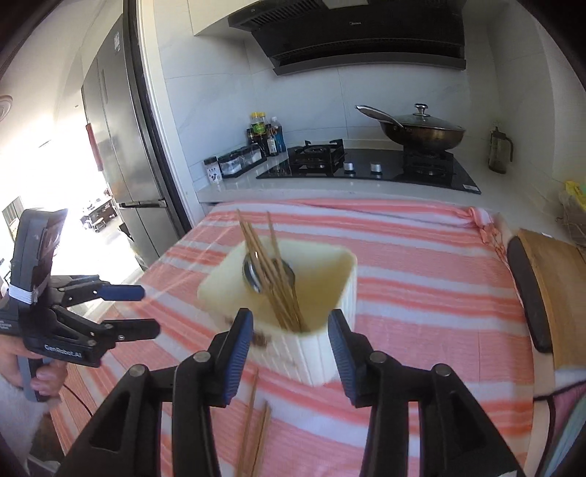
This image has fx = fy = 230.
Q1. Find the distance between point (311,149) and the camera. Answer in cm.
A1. Relative to the camera, point (311,149) sits at a depth of 84.5 centimetres.

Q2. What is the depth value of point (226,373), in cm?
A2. The range from the camera to point (226,373) is 7.7 centimetres.

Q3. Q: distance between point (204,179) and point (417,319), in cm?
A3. The distance separating point (204,179) and point (417,319) is roughly 89.5 centimetres.

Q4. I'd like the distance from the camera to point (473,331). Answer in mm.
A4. Along the camera's viewing axis, point (473,331) is 234 millimetres out.

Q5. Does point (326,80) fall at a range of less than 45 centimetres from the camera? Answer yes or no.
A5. No.

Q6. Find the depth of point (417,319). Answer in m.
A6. Relative to the camera, point (417,319) sits at a depth of 0.285 metres.

